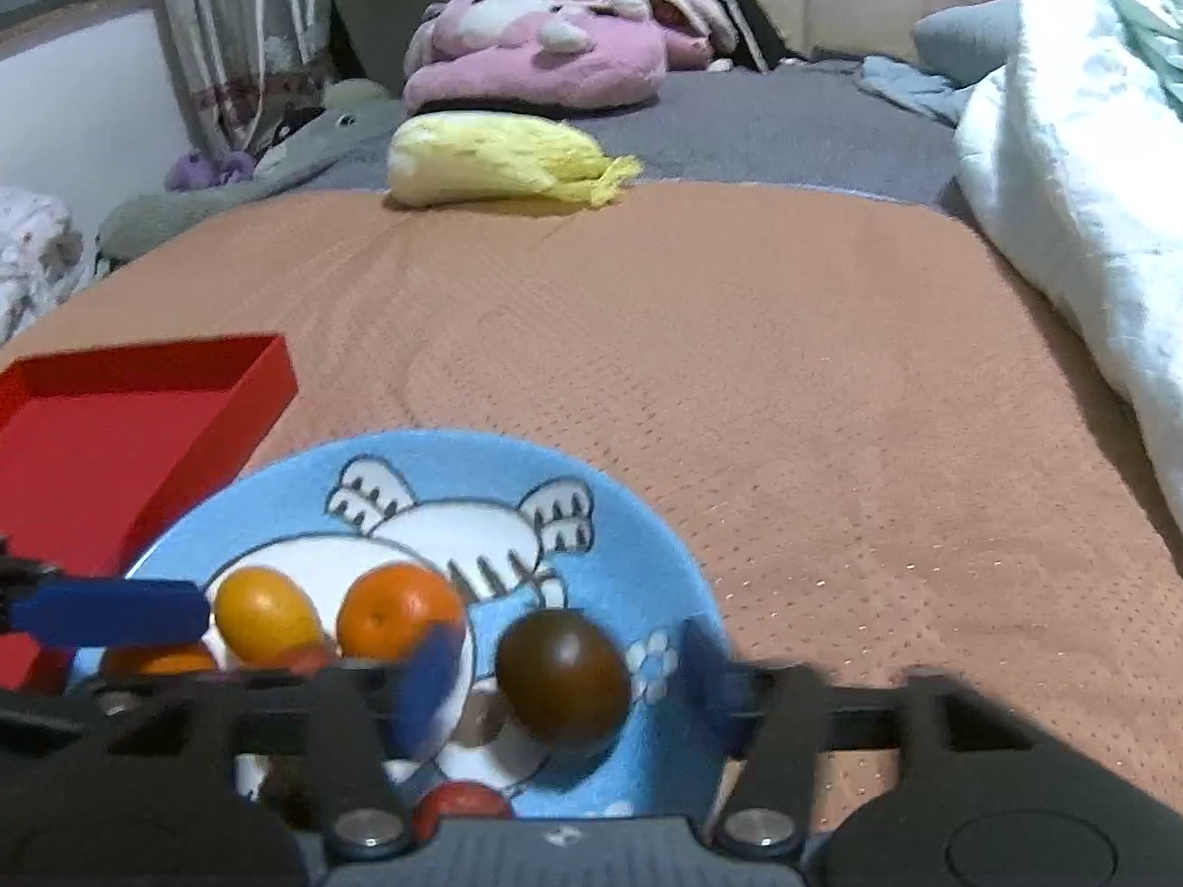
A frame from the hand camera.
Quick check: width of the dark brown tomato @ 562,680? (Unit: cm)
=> Around 2.9 cm.
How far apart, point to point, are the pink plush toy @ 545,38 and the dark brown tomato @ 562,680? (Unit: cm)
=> Around 80.5 cm.
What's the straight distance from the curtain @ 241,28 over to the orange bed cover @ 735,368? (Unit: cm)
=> Around 156.9 cm.
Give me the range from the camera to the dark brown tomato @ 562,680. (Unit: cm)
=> Around 13.7 cm.
